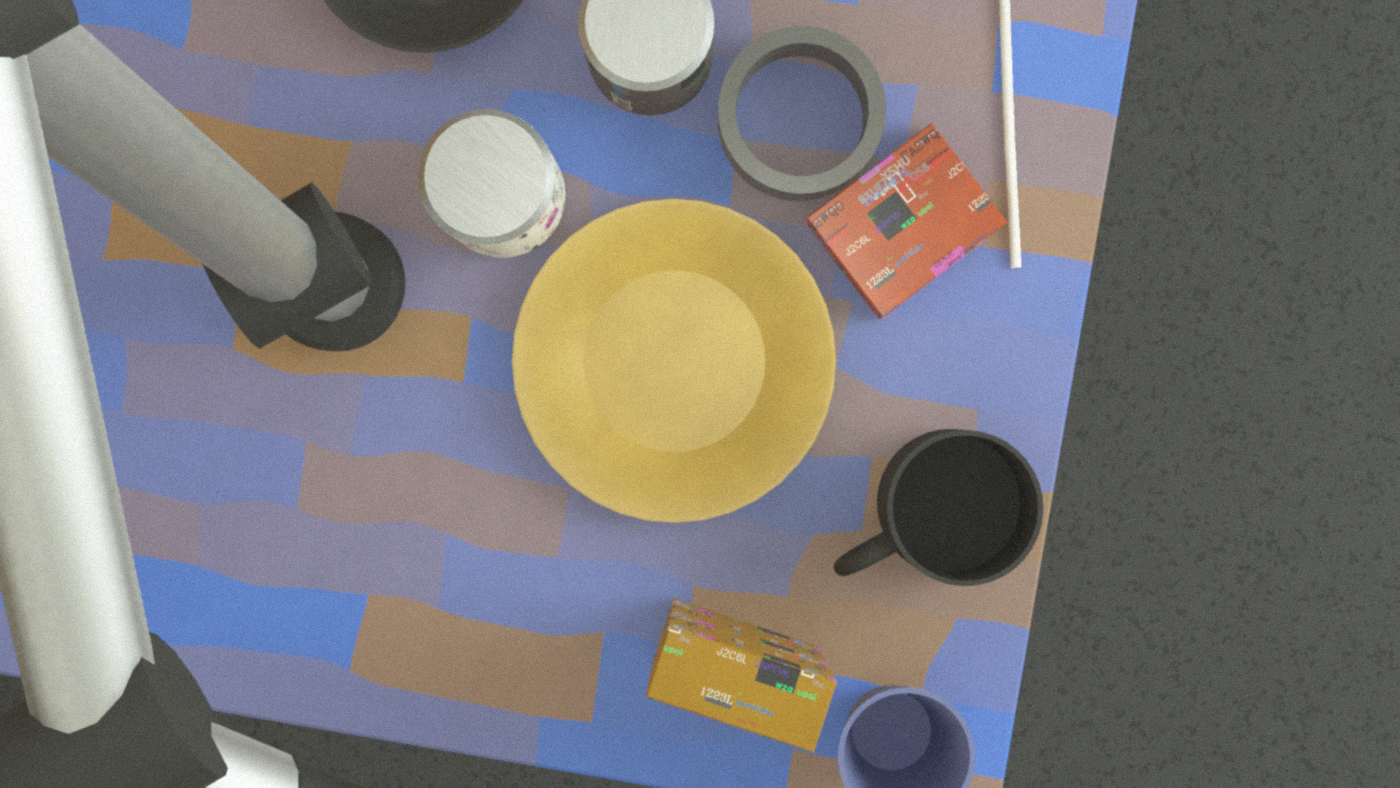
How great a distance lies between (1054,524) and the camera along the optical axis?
6.504 feet

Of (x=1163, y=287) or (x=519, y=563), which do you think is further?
(x=1163, y=287)

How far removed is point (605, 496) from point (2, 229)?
60.6 centimetres

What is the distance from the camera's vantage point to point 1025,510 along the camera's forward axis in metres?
1.30

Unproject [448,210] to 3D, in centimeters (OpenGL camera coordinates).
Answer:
(-13.6, 9.9, -121.6)

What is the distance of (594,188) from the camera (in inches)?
52.21

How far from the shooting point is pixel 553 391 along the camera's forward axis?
1313mm

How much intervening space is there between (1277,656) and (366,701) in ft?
3.17

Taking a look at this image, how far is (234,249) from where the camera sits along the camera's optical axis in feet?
3.36

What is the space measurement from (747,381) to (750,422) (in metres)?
0.02

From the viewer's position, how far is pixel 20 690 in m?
1.98

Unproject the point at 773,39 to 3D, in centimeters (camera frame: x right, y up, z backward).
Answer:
(4.2, 20.2, -127.9)

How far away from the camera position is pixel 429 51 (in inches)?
51.36

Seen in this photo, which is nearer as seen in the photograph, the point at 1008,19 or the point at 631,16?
the point at 631,16

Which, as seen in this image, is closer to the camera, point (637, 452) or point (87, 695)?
point (87, 695)

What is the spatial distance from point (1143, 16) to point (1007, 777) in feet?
2.24

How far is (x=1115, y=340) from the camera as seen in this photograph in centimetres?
198.4
